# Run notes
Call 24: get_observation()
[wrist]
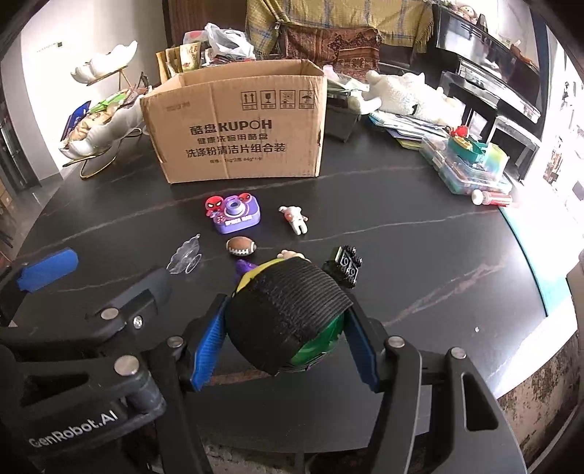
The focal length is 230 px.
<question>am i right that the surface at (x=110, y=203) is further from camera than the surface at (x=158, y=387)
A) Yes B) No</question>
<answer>A</answer>
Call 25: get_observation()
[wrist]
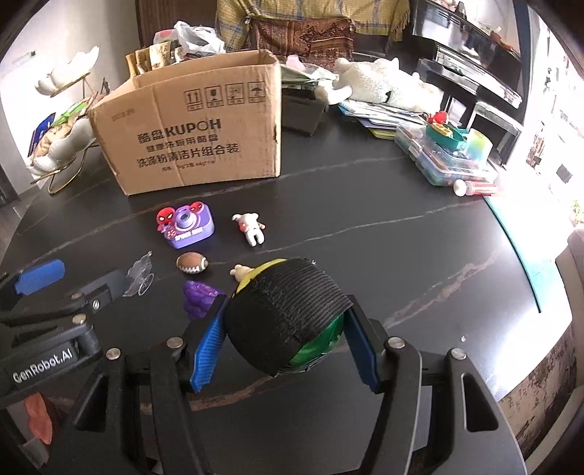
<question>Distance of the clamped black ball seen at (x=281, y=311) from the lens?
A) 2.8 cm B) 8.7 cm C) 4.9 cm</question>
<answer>B</answer>
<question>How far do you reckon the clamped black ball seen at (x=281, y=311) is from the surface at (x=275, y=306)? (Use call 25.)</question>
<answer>0.3 cm</answer>
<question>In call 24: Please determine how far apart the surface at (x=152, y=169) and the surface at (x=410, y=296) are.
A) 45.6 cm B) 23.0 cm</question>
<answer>A</answer>
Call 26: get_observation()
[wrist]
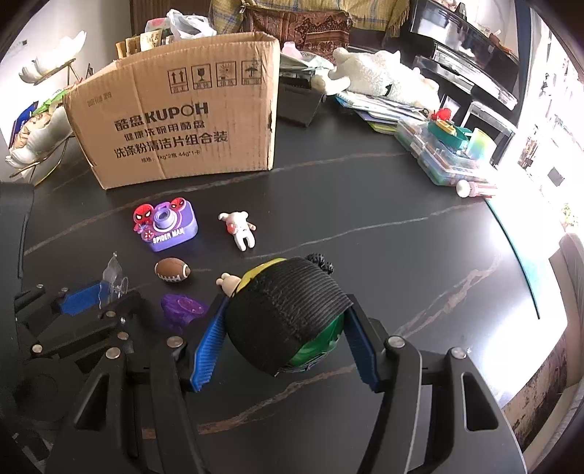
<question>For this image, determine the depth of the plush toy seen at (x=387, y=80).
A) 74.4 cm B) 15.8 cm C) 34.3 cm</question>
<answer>C</answer>
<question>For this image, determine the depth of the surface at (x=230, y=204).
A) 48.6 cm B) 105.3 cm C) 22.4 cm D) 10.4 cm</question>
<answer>C</answer>
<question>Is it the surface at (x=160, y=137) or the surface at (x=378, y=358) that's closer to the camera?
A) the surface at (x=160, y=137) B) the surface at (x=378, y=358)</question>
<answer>B</answer>
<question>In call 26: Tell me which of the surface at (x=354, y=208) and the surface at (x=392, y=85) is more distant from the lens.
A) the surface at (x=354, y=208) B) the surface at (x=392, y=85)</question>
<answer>B</answer>
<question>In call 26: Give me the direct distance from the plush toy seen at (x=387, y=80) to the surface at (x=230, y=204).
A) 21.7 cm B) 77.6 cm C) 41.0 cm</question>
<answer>C</answer>
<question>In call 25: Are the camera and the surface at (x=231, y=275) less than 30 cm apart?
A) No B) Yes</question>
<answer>B</answer>
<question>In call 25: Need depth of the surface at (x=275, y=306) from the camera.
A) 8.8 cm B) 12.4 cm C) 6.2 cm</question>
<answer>A</answer>
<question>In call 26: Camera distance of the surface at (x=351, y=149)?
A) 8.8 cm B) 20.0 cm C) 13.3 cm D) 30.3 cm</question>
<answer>D</answer>
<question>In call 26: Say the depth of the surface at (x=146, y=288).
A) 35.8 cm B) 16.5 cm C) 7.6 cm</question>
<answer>B</answer>
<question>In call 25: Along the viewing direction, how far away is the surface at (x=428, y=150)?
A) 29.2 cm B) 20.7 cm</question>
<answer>A</answer>
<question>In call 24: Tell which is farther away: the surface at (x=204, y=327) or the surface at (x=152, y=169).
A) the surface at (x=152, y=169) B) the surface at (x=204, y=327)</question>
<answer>A</answer>
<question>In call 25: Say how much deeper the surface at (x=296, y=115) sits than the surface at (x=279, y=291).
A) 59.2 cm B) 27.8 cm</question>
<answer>B</answer>
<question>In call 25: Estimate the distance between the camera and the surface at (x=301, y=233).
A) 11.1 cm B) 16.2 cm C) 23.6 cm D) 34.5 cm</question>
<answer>C</answer>
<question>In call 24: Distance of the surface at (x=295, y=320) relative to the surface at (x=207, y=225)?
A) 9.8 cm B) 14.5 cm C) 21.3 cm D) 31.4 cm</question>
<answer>C</answer>
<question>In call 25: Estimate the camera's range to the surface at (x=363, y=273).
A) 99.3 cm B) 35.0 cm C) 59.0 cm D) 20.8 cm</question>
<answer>D</answer>
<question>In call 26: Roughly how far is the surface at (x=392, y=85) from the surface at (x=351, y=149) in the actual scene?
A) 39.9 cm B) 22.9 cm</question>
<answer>B</answer>
